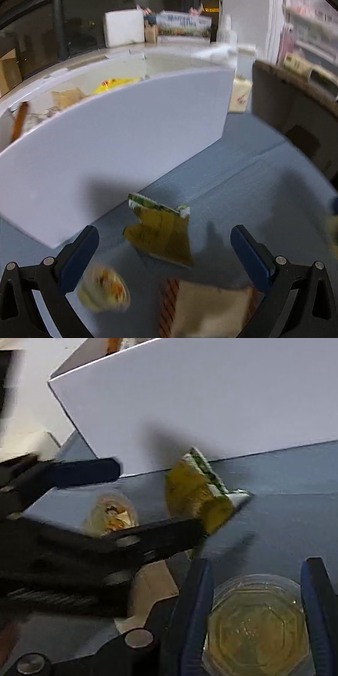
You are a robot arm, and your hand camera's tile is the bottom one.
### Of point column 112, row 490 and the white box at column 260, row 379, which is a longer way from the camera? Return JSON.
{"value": "point column 112, row 490"}

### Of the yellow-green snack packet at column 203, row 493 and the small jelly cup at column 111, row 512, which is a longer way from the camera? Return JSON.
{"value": "small jelly cup"}

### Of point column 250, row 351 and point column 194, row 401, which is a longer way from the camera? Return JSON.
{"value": "point column 194, row 401"}

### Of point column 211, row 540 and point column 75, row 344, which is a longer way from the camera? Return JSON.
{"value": "point column 75, row 344"}

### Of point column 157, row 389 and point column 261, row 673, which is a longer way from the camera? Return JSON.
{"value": "point column 157, row 389"}

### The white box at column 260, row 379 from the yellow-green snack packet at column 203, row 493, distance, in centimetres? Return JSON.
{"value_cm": 8.9}

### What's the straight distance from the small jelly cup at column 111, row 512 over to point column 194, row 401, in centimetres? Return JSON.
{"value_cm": 10.7}

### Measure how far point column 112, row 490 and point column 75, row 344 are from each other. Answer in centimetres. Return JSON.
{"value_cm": 42.2}

